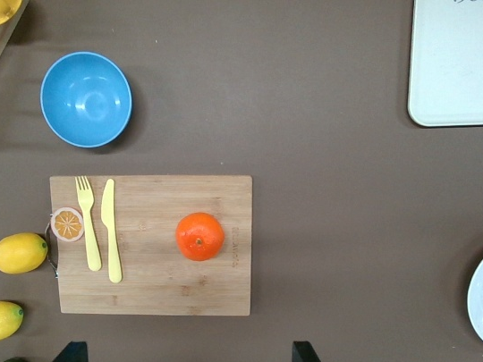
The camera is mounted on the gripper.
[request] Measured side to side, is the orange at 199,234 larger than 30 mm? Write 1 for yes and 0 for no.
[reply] 1
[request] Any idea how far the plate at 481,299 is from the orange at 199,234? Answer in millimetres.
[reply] Estimated: 479 mm.
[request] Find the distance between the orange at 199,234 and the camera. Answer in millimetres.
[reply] Maybe 519 mm.
